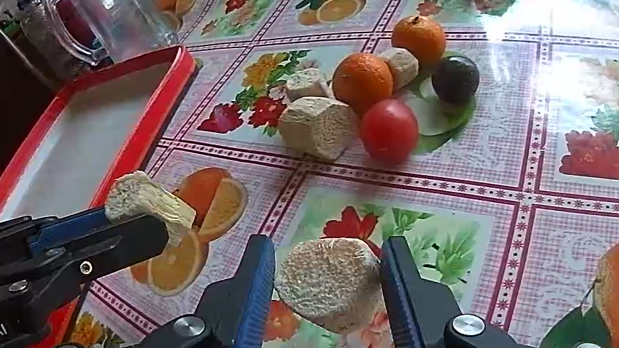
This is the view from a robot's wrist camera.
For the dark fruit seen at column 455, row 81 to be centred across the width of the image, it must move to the left.
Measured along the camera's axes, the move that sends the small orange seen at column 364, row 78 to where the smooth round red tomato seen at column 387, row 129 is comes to 0in to the right, 1in down and 1in back.
